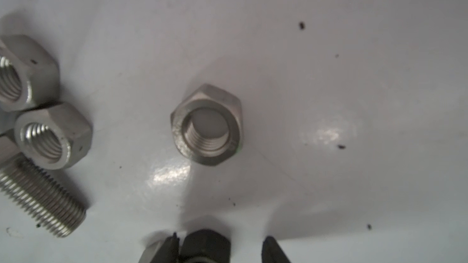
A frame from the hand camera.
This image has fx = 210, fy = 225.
If a flashlight at the black nut @ (x=206, y=246) were aimed straight at the silver nut @ (x=24, y=64), which way across the photo would its beam point, left or right?
left
Tracing a straight line with your finger from the black nut @ (x=206, y=246) toward the silver nut @ (x=24, y=64), do you move left or right?
left
